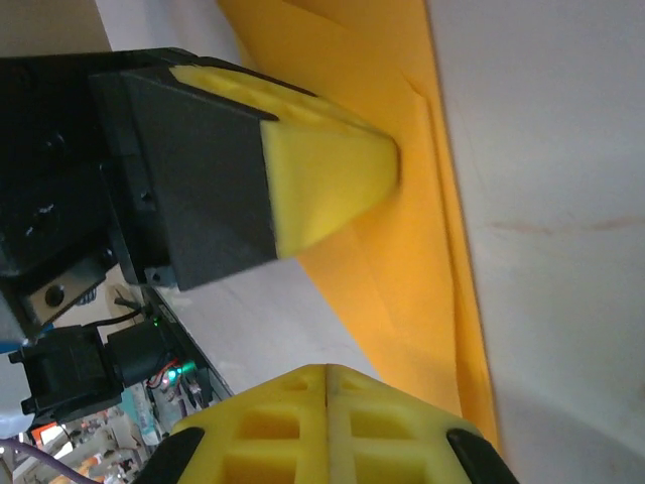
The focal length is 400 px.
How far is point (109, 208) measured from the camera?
10.9cm

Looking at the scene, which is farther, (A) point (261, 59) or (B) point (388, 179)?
(A) point (261, 59)

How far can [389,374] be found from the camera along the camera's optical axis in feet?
0.47

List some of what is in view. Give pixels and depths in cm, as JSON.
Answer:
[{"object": "sheet", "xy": [403, 282], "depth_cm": 12.5}]

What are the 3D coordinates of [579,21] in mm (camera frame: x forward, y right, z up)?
(70, 46, 39)

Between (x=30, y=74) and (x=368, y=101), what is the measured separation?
0.08 m

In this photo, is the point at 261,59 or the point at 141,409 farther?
the point at 141,409

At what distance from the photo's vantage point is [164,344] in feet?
1.42

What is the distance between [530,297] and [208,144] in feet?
0.27

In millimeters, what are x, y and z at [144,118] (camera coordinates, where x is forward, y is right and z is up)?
(91, -41, 29)

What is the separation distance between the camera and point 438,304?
115 mm

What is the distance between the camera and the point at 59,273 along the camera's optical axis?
4.13 inches

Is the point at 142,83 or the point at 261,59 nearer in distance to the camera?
the point at 142,83

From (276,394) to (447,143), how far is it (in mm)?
71

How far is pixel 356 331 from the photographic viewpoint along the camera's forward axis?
0.15m

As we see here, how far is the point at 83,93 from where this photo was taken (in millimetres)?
97

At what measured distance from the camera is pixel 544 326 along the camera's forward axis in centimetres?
9.1
